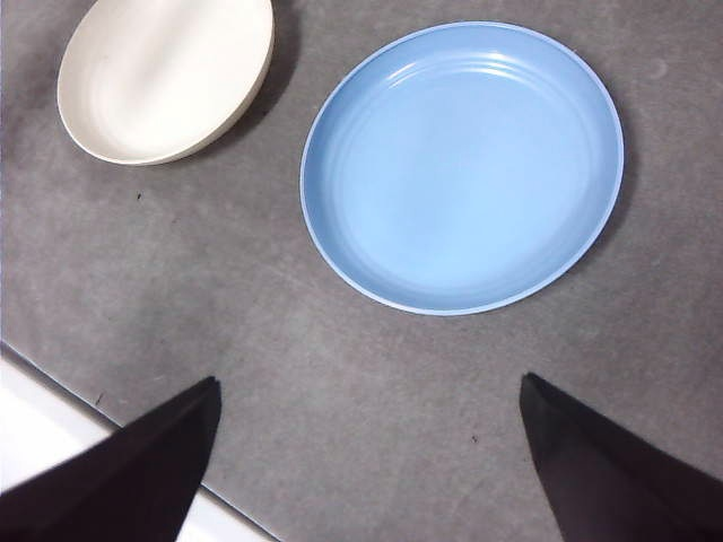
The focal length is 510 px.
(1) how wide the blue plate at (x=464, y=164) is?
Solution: 20.0 centimetres
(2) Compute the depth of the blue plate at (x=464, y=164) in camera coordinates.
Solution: 33.8 centimetres
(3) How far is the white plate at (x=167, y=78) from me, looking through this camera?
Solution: 41.7 centimetres
